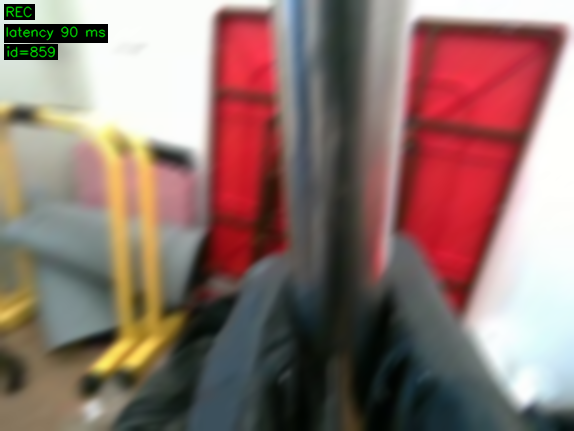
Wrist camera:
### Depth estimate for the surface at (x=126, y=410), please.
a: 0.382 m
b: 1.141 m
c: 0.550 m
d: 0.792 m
d

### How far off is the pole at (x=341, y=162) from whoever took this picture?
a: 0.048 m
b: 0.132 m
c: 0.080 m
c

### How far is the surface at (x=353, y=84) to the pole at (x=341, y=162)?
0.016 m.

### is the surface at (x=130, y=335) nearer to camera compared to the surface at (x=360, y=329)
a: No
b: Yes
a

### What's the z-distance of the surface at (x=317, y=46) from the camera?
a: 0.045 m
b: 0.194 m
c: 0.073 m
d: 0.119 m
c

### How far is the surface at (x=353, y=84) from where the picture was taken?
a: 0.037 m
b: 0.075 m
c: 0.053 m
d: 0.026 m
b

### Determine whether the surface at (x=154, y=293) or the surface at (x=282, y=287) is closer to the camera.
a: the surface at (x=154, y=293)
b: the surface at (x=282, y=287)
b

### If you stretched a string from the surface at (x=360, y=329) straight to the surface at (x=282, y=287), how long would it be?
0.018 m.

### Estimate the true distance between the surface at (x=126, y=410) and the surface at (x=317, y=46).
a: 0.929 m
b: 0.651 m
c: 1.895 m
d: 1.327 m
a

